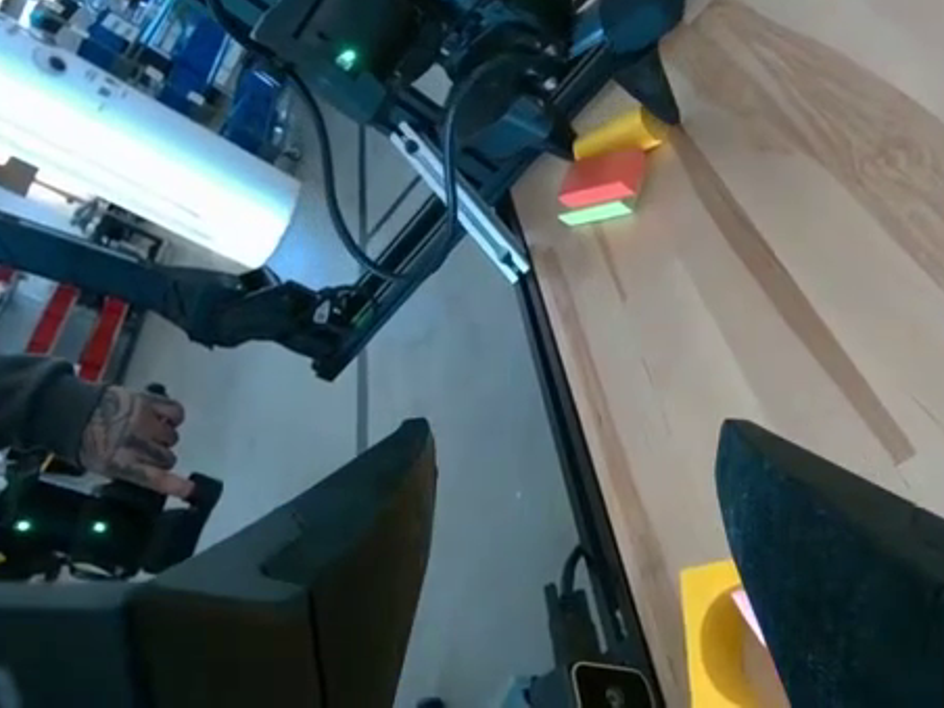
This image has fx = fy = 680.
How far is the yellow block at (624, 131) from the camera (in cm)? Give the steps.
Real span ≈ 6.2 cm
Endpoints: (576, 139), (667, 125)
Span in the image = √((667 - 576)² + (139 - 125)²) = 92 px
Depth = focal length × real span / span in the image = 680 × 6.2 / 92 = 45.8 cm
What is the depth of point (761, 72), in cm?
40.2
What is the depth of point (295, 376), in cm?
307.5
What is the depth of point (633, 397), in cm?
37.6
